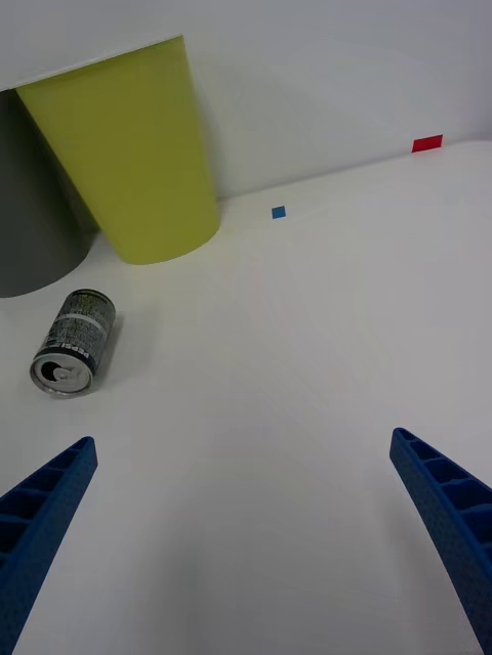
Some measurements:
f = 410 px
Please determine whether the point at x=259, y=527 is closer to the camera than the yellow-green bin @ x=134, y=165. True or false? true
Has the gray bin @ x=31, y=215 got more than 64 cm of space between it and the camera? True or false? false
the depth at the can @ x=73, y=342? approximately 34.5 cm
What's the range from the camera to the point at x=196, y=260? approximately 51.4 cm
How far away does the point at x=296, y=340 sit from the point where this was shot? approximately 35.0 cm
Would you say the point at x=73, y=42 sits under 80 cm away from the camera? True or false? true
